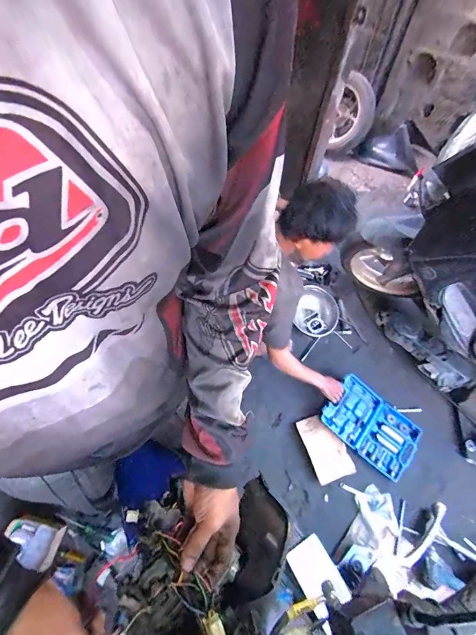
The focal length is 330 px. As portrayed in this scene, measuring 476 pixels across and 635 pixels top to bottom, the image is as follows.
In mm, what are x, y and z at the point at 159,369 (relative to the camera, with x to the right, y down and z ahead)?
(-83, 55, 351)

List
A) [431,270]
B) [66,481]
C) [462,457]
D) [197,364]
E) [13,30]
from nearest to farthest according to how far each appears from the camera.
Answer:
[13,30]
[197,364]
[66,481]
[431,270]
[462,457]

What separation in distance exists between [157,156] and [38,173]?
5.2cm

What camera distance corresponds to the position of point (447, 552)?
1182 mm

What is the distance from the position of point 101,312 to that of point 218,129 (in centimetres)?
12.9

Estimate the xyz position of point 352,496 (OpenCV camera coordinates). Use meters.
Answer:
(0.441, 0.689, 1.277)

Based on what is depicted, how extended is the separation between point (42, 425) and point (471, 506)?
1.563 m

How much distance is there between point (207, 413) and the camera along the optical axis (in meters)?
0.410

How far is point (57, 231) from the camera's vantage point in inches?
6.12

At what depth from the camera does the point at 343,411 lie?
1.373 meters

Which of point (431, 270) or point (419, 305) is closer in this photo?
point (431, 270)

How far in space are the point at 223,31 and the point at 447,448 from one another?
5.341ft

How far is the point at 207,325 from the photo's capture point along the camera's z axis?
15.48 inches

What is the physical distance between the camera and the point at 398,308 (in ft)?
5.251

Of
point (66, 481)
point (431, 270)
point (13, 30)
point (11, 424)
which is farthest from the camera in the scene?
point (431, 270)

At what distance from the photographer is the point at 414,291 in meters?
1.597

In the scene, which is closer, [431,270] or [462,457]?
[431,270]

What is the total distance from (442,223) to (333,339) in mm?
701

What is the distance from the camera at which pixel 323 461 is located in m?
1.305

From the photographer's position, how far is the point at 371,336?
5.333ft

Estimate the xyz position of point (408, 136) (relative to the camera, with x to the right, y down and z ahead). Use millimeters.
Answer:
(1156, -1227, 2253)

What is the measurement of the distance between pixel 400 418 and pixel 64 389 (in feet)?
4.748

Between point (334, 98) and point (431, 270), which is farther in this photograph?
point (334, 98)
